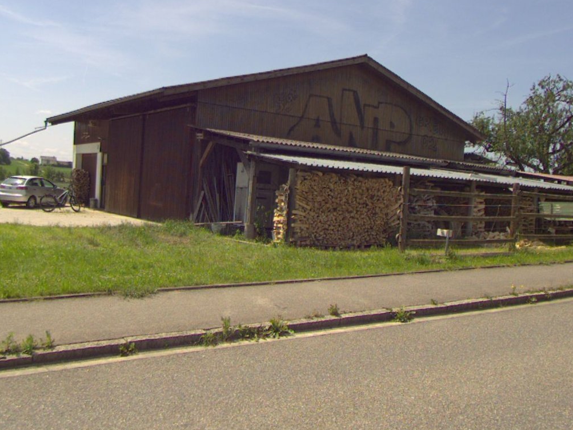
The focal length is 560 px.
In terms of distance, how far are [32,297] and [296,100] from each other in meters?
16.9

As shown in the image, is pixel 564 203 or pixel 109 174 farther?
pixel 109 174

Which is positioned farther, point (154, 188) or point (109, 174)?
point (109, 174)

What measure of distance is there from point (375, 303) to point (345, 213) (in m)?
8.59

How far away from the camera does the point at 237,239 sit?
46.6 feet

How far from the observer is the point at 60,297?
20.7 ft

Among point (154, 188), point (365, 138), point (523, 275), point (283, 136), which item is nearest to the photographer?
point (523, 275)

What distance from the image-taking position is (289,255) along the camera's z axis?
10708 mm

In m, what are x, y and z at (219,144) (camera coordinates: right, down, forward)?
(-2.44, -2.42, 19.99)

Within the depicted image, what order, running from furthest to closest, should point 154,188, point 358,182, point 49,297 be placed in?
point 154,188
point 358,182
point 49,297

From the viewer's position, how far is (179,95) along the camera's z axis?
20.0 m

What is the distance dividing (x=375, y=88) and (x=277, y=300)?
62.5 feet

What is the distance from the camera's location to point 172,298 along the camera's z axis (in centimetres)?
676

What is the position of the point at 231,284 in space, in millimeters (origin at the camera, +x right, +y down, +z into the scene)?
(-780, 933, 7866)

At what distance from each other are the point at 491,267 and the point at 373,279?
11.0 feet

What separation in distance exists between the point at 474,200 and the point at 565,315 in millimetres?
12243

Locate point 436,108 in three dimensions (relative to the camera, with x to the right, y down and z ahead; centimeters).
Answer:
(691, -476, 2712)

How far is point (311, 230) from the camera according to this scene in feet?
49.4

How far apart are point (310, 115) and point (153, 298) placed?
16848mm

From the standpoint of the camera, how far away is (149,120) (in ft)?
70.9

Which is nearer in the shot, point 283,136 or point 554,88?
point 283,136

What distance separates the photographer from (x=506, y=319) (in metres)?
7.50

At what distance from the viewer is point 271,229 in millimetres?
15504
